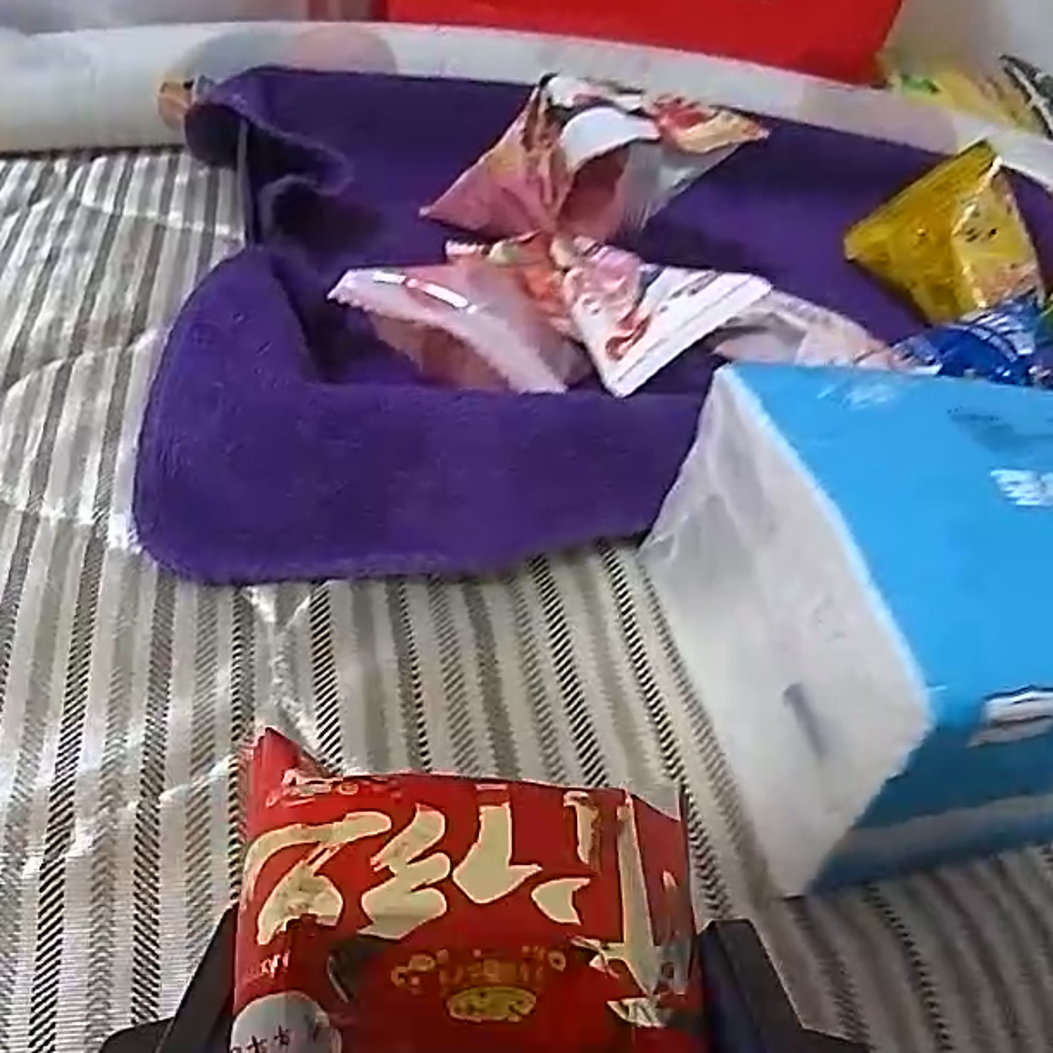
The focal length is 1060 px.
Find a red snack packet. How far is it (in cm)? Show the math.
Pixel: (452, 957)
Opposite edges: (237, 952), (699, 991)
Size in the image = sqrt((699 - 237)^2 + (991 - 952)^2) = 464 px
Real size ≈ 4.6 cm
Distance = focal length * real size / size in the image = 1060 * 4.6 / 464 = 10.5 cm
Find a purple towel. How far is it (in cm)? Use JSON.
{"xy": [299, 450], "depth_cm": 19.6}
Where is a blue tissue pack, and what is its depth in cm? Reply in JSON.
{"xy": [960, 614], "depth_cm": 14.9}
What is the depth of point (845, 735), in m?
0.159
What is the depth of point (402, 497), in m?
0.203
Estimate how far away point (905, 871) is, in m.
0.185
